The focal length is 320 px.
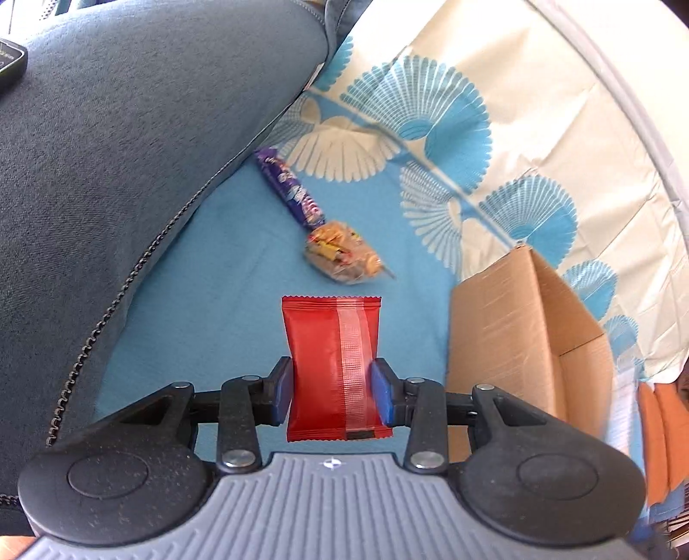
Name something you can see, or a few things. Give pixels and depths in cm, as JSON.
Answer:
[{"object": "red snack packet", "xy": [332, 345], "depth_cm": 14.5}, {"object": "dark blue-grey cushion", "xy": [129, 151], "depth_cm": 12.3}, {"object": "purple candy bar", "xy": [289, 188], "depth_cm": 33.1}, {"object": "open cardboard box", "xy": [526, 328], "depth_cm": 27.1}]

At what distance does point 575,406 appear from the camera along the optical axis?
39.4cm

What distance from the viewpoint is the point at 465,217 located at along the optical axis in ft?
1.701

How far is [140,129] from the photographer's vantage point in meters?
0.127

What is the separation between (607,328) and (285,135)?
99.1 cm

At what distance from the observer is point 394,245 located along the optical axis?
1.352 feet

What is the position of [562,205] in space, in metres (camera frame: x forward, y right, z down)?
(0.502, 0.450, -0.164)

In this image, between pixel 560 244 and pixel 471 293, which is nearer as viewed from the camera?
pixel 471 293

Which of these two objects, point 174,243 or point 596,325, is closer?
point 174,243

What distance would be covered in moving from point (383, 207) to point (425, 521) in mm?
422

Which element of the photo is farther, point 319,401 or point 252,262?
point 252,262

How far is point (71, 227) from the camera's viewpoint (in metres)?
0.102

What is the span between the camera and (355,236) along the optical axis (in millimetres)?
314

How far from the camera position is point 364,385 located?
0.138m

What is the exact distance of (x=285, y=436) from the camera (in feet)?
0.700

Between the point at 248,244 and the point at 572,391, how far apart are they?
54.5 centimetres

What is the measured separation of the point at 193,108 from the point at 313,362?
168mm

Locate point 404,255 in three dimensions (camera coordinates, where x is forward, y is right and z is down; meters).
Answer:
(0.413, 0.090, -0.043)
